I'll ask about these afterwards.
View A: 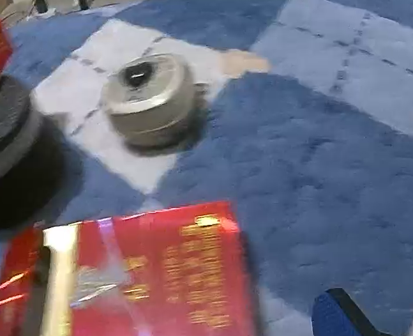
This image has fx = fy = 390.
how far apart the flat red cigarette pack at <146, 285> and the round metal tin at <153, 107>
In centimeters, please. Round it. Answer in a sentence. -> The direct distance between the flat red cigarette pack at <146, 285> and the round metal tin at <153, 107> works out to 10 cm.
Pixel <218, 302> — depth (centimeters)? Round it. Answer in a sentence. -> The camera is separated from pixel <218, 302> by 13 cm.
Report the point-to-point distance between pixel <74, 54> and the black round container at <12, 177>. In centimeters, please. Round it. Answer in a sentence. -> The distance separating pixel <74, 54> and the black round container at <12, 177> is roughly 15 cm.
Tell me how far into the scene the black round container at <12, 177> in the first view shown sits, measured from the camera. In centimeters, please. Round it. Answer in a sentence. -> In camera coordinates, the black round container at <12, 177> in the first view shown has a depth of 18 cm.
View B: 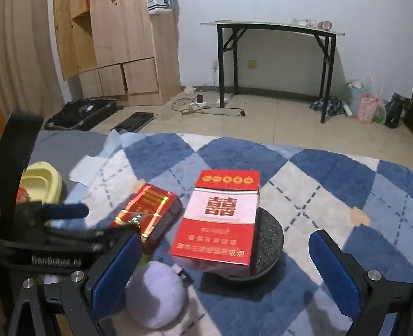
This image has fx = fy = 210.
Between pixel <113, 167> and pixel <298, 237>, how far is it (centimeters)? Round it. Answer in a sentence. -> The Euclidean distance from pixel <298, 237> to pixel <113, 167> measures 32 cm.
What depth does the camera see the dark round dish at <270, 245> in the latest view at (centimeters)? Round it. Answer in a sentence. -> The scene depth at the dark round dish at <270, 245> in the latest view is 16 cm.
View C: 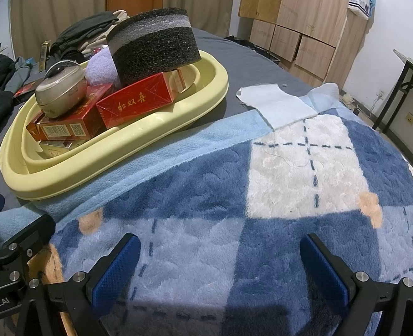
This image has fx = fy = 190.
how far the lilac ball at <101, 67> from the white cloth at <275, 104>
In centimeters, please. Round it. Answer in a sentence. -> The distance of the lilac ball at <101, 67> from the white cloth at <275, 104> is about 18 cm.
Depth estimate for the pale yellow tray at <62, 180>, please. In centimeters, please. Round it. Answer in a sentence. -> The pale yellow tray at <62, 180> is at a depth of 10 cm.
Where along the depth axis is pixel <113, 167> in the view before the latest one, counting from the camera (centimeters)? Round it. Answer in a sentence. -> The range from the camera to pixel <113, 167> in the view before the latest one is 36 cm.
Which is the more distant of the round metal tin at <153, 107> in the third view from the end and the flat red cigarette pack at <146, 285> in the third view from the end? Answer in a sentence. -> Of the pair the round metal tin at <153, 107> in the third view from the end and the flat red cigarette pack at <146, 285> in the third view from the end, the one farther out is the round metal tin.
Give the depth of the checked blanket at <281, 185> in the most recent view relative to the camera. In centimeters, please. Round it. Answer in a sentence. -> The depth of the checked blanket at <281, 185> in the most recent view is 13 cm.
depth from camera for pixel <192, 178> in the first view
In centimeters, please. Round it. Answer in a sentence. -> The camera's distance to pixel <192, 178> in the first view comes out to 21 cm.
